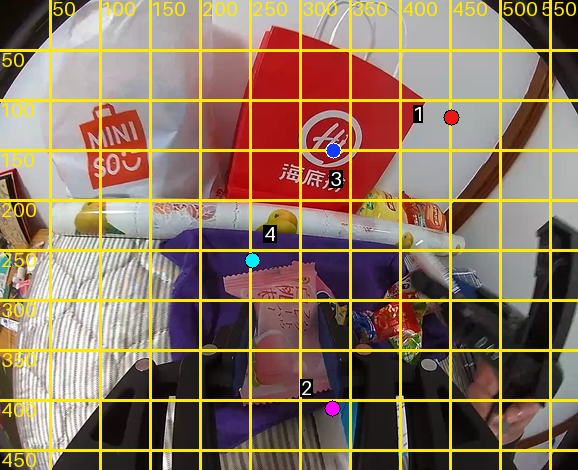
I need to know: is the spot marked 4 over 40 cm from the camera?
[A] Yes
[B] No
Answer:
B
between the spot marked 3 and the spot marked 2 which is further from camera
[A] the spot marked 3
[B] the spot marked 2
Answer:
A
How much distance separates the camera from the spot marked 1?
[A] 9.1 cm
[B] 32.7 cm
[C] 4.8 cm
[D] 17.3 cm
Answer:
B
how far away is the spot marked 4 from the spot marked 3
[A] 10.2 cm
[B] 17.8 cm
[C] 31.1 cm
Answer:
B
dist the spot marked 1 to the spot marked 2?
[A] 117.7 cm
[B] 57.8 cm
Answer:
B
